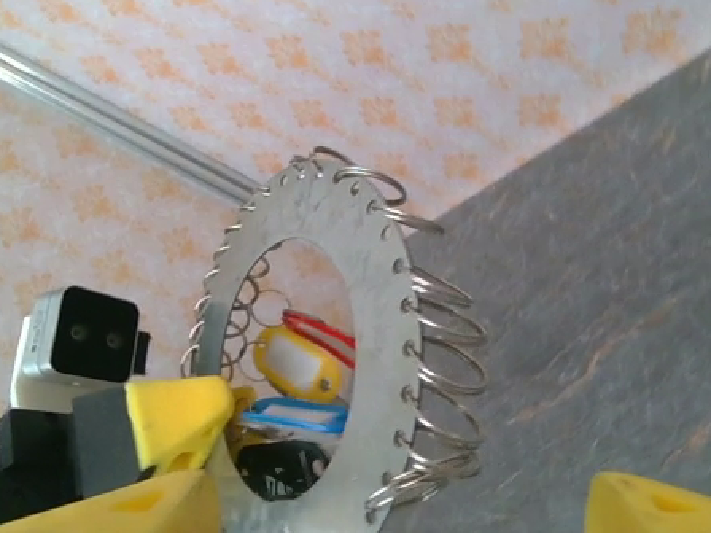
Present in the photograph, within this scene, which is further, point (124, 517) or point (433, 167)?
point (433, 167)

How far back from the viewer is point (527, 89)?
63.4 centimetres

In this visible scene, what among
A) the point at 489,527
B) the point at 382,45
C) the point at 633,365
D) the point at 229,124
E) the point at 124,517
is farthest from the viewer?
the point at 229,124

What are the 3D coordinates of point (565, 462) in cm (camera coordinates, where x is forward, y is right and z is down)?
(44.7, 15.5, 14.5)

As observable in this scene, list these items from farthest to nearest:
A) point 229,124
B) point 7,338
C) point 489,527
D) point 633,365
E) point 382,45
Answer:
1. point 229,124
2. point 7,338
3. point 382,45
4. point 489,527
5. point 633,365

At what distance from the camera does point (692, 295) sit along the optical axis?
0.41 metres

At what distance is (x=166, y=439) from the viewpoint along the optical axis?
22.3 cm

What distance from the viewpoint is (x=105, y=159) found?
0.89 metres

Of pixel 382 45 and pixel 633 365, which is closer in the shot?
pixel 633 365

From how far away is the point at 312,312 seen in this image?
96.3 cm

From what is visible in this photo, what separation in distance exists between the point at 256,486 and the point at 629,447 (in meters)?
0.29

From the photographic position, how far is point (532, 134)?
686mm

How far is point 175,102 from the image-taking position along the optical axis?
841 millimetres

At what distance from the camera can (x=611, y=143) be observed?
57.6 centimetres

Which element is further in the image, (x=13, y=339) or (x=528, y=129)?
(x=13, y=339)

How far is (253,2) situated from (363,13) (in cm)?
11.9

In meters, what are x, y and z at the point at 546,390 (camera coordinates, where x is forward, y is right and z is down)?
(0.502, 0.158, 0.102)

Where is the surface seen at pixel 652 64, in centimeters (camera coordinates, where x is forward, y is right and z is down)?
(55.8, 27.7, -18.9)

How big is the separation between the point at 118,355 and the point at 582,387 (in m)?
0.33

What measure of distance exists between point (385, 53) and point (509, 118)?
6.03 inches

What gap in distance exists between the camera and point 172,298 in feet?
2.85

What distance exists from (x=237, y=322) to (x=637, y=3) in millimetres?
452

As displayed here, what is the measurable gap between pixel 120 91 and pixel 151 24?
6.19 inches
